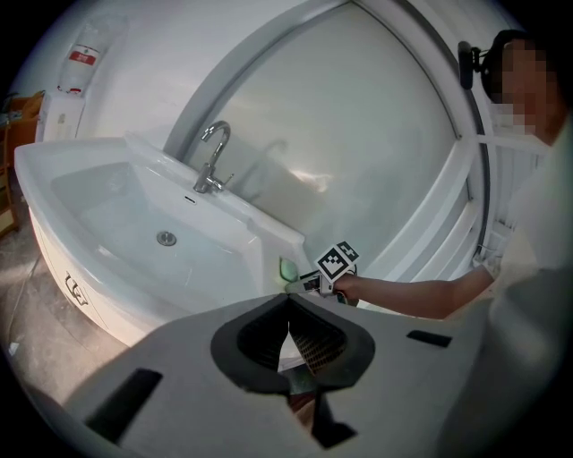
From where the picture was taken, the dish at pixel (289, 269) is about 406 mm away.
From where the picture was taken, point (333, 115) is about 554 mm away.
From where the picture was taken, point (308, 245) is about 864 mm away.
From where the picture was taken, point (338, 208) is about 783 mm away.
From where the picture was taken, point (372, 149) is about 646 mm away.
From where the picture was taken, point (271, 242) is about 540 mm away.
